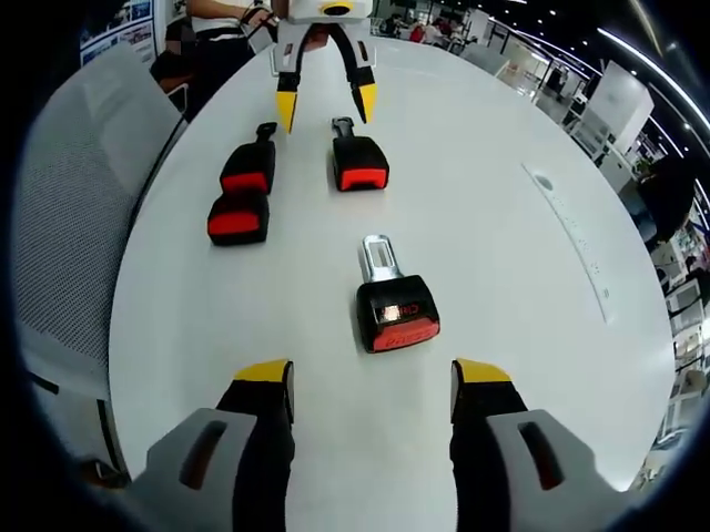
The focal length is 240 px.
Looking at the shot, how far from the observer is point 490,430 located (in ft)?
0.166

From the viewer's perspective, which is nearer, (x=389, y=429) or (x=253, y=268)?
(x=389, y=429)

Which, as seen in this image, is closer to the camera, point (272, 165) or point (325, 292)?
point (325, 292)

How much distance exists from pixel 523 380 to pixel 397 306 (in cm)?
13.9

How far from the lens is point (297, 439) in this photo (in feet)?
0.388

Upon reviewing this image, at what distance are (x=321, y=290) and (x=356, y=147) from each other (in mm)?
150

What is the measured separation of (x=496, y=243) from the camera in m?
0.222

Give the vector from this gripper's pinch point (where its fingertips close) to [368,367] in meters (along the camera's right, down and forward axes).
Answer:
(0.000, 0.009, 0.025)

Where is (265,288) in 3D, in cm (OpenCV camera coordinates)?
(-7.4, 1.9, 16.9)

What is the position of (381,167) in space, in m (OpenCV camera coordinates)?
(0.018, -0.092, 0.211)

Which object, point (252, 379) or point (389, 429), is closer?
point (252, 379)

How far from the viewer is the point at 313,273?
0.594 feet

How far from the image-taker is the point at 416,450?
12.2 centimetres

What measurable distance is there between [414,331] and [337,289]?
0.065 m

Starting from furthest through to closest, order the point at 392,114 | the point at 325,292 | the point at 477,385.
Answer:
1. the point at 392,114
2. the point at 325,292
3. the point at 477,385

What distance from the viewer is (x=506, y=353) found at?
0.539ft

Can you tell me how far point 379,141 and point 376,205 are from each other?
121 mm

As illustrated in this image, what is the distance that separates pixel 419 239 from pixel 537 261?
154 millimetres

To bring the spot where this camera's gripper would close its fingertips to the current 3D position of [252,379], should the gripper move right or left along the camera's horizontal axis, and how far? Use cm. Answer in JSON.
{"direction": "left", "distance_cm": 5.0}

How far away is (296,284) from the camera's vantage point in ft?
0.572

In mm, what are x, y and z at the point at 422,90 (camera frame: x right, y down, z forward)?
(132, -386, 405)

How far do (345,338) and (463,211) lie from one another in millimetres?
183

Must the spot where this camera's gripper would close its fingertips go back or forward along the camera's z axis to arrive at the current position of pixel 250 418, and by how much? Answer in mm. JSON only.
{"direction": "back", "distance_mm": 66}

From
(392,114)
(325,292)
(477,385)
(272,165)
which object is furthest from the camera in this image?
(392,114)

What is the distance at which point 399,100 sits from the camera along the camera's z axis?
36.1 cm

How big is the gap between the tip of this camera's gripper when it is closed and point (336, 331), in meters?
0.044

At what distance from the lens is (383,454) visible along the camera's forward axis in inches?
4.69
